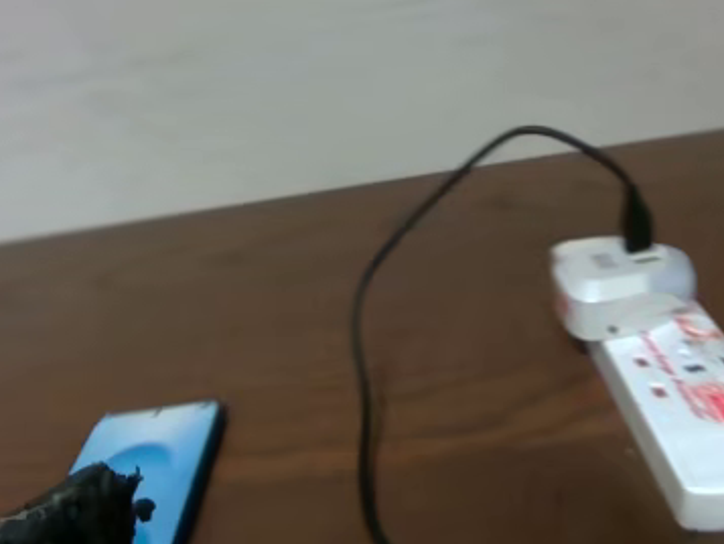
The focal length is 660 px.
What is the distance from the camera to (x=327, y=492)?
0.318 meters

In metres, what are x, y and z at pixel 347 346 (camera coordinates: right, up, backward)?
(-0.007, -0.046, -0.414)

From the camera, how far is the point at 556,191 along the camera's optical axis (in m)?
0.540

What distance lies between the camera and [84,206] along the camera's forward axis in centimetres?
63.3

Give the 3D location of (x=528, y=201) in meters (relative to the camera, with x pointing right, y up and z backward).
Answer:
(0.139, 0.058, -0.535)

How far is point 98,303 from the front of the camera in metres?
0.518

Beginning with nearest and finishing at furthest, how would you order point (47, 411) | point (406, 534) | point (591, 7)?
point (406, 534), point (47, 411), point (591, 7)

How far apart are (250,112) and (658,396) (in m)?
0.421

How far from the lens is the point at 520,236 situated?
0.488 meters

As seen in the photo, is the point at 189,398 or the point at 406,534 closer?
the point at 406,534

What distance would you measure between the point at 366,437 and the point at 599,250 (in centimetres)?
16.7

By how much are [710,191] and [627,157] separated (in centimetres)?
9.6

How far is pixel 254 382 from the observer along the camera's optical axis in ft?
1.312

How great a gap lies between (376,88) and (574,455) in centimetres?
37.5

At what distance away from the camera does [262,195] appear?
62.4 centimetres

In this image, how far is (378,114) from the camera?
584 mm

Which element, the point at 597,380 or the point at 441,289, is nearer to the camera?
the point at 597,380

